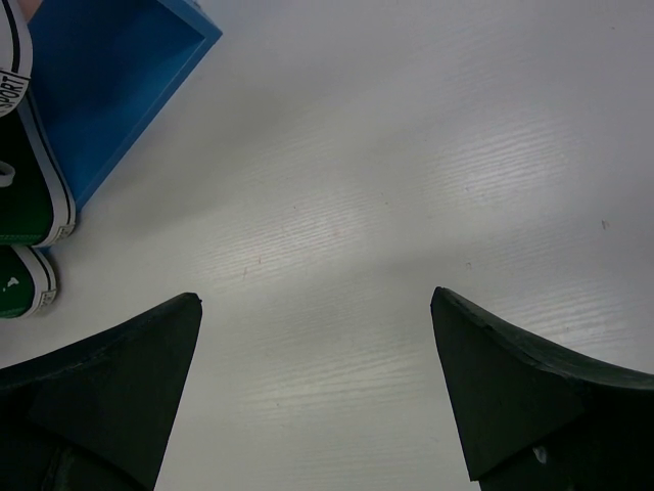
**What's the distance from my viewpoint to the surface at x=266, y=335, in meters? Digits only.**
0.34

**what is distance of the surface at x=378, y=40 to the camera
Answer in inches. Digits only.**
12

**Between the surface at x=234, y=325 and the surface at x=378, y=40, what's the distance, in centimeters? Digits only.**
25

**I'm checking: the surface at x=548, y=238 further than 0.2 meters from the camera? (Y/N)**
Y

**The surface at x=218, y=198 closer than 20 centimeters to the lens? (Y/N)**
N

